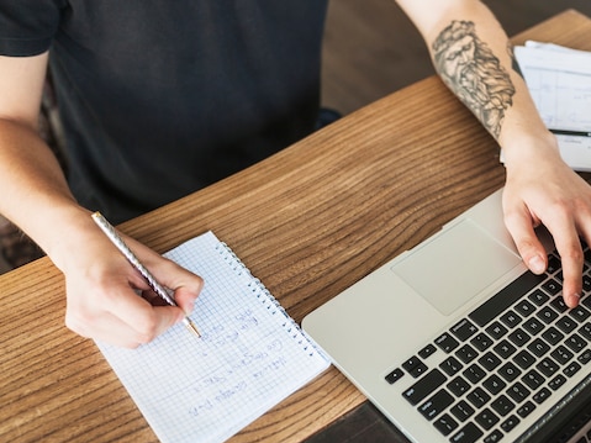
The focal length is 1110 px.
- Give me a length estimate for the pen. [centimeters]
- 15 cm.
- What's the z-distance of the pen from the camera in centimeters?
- 105 cm.
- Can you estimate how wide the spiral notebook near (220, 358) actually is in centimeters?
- 18 cm.
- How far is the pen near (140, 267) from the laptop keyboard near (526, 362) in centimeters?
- 37 cm.
